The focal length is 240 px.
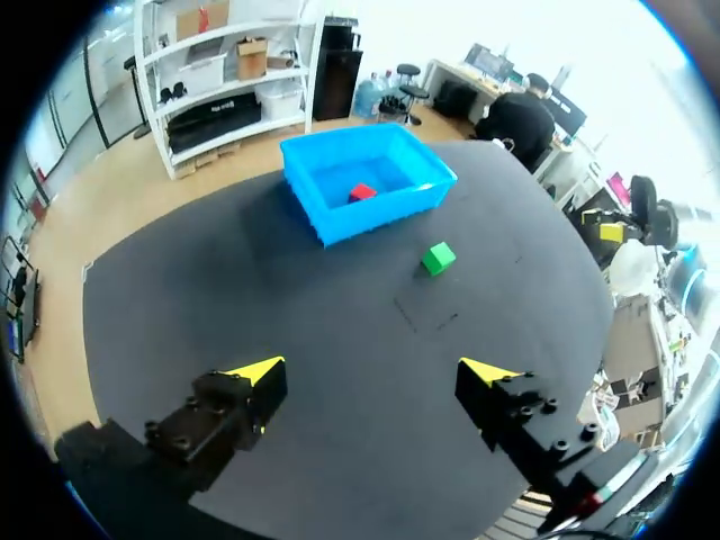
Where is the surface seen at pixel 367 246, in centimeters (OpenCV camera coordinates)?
(-0.5, -3.9, 32.4)

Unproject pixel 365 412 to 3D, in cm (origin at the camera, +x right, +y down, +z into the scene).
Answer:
(-0.6, 14.8, 22.6)

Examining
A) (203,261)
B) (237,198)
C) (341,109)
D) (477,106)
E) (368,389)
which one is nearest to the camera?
(368,389)

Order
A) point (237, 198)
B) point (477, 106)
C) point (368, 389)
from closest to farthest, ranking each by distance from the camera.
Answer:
point (368, 389)
point (237, 198)
point (477, 106)

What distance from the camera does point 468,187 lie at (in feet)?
1.475

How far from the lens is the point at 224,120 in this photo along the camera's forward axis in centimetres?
111.2

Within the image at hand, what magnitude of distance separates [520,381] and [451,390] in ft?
0.719

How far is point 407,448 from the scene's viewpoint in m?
0.213

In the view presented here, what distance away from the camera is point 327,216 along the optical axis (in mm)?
249

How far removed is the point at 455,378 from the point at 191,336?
32.6cm

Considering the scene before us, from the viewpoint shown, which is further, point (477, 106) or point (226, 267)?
point (477, 106)

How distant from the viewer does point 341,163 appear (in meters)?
0.383

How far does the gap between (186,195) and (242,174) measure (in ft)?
1.325

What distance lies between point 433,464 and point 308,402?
0.165 m

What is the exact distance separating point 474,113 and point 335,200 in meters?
2.980

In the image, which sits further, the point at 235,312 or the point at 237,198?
the point at 237,198

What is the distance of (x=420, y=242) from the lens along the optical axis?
1.139 ft

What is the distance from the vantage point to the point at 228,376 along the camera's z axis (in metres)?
0.075

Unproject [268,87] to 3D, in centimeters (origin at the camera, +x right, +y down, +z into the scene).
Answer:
(-75.7, -139.1, 121.4)

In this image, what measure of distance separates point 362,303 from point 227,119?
5.477 ft

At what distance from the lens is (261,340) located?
9.40 inches

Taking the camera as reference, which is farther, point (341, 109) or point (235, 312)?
point (341, 109)

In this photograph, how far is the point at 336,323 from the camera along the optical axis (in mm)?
268
